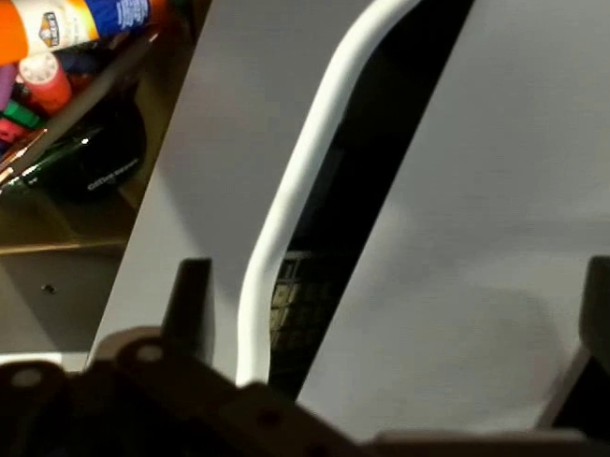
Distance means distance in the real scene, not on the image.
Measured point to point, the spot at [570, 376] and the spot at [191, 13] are 23 cm apart.
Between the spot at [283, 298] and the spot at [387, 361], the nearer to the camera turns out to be the spot at [387, 361].
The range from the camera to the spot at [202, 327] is 13 cm.
